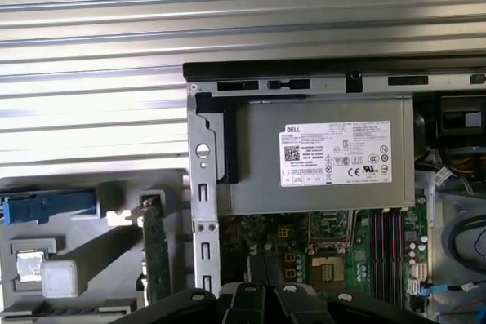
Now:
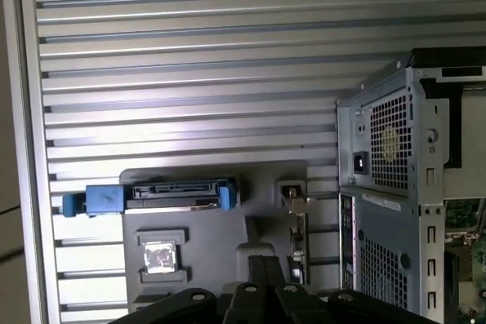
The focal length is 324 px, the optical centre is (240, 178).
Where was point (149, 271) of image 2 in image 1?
[22, 279]
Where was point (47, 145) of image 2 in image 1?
out of view
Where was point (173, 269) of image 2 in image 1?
[45, 278]
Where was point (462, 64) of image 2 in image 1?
[237, 78]
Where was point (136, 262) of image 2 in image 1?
[9, 270]
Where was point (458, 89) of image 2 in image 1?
[236, 103]
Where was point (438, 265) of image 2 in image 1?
[214, 281]
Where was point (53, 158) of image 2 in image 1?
out of view
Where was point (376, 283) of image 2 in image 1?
hidden
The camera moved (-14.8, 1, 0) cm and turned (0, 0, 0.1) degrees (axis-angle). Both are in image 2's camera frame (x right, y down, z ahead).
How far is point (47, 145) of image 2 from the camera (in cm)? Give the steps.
Same point in image 1: out of view, so can't triangulate
Depth by eye ~ 37.6 cm
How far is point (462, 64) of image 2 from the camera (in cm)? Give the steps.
Same point in image 1: (237, 78)
Lens distortion: small
Corrected for the turn = (237, 78) rotated by (0, 0, -0.1) degrees = (237, 78)
Parallax in x = 237 - 462 = -225 px
Pixels from centre = 237 - 240 = -3 px
Depth = (focal length * move right - pixels from centre * move ahead) / parallax = (324 * (-14.8) - (-3) * 0) / (-225) = (-4795.2 - 0) / (-225) = -4795.2 / (-225) = 21.3 cm
